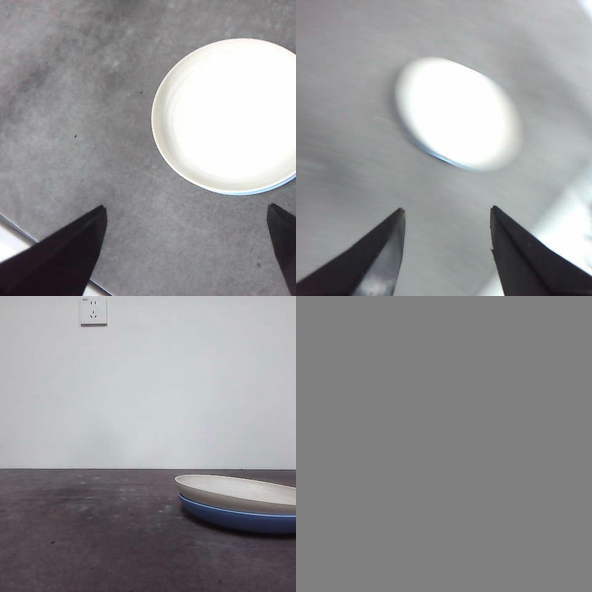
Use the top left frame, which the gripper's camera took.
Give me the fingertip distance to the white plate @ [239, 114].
about 25.5 cm
